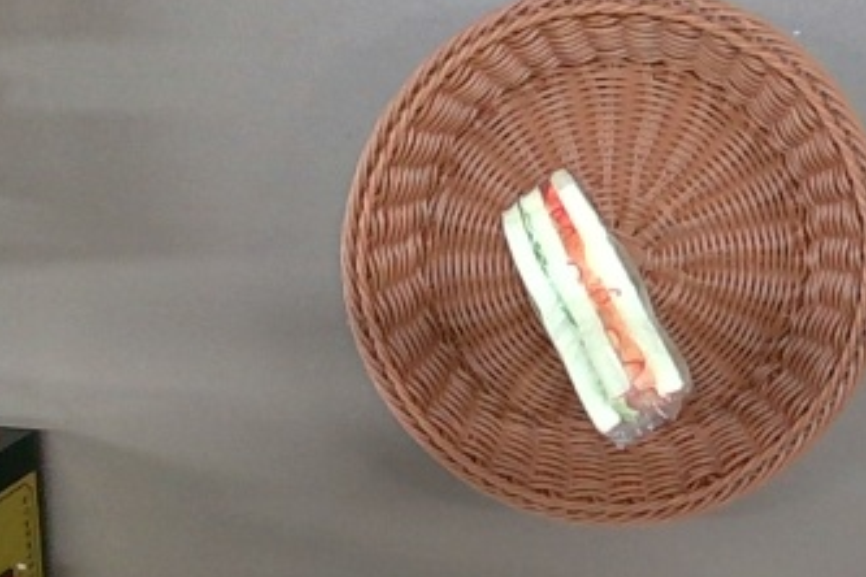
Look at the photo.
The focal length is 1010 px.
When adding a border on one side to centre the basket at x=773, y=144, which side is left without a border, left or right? left
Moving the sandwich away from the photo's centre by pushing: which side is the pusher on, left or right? left
